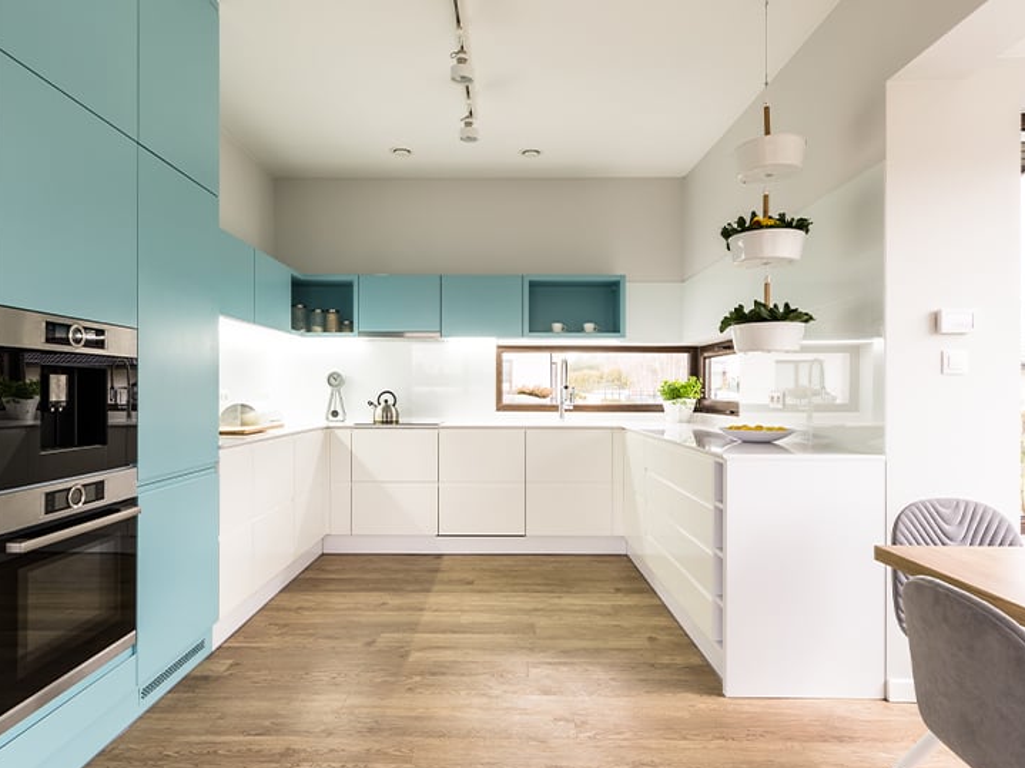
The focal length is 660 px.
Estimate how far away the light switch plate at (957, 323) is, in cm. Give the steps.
Edge pixels: (935, 322), (974, 322)
Real span: about 14.3 cm
Span in pixels = 974 - 935 = 39 px
Depth = focal length * real span / span in pixels = 660 * 14.3 / 39 = 242.0 cm
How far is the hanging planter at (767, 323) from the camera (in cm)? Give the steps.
Edge pixels: (719, 323), (813, 321)
Real span: about 36.1 cm
Span in pixels = sqrt((813 - 719)^2 + (323 - 321)^2) = 94 px
Depth = focal length * real span / span in pixels = 660 * 36.1 / 94 = 253.5 cm
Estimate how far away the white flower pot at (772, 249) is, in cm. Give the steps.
Edge pixels: (729, 250), (805, 244)
Real span: about 28.4 cm
Span in pixels = sqrt((805 - 729)^2 + (250 - 244)^2) = 76 px
Depth = focal length * real span / span in pixels = 660 * 28.4 / 76 = 246.6 cm
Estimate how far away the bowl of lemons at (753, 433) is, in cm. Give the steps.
Edge pixels: (721, 431), (794, 431)
Real span: about 30.4 cm
Span in pixels = 794 - 721 = 73 px
Depth = focal length * real span / span in pixels = 660 * 30.4 / 73 = 274.8 cm
